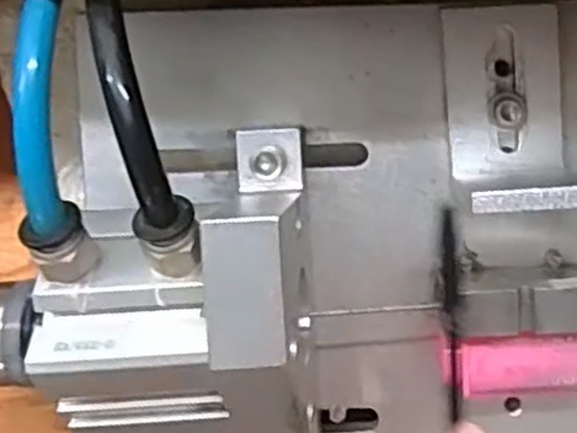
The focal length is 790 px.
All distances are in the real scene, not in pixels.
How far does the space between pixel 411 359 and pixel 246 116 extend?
0.099 meters

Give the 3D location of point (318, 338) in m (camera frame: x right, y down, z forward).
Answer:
(0.011, 0.040, 0.269)

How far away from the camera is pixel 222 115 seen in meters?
0.265

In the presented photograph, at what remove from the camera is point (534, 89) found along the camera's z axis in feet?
0.802

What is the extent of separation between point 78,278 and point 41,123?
0.042 metres

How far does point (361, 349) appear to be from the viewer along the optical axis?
272 mm

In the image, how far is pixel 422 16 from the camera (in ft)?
0.815

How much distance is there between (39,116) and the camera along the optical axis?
19.8cm

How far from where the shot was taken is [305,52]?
257mm

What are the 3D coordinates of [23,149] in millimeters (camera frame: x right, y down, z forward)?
(-60, -16, 195)

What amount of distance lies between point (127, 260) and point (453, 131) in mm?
106

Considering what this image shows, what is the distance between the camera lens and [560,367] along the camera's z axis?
9.46 inches

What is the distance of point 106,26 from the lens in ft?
0.640

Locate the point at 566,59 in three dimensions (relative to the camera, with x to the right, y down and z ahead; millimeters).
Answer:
(91, -51, 246)

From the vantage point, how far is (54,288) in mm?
218

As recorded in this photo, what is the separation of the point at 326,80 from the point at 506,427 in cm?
13.1
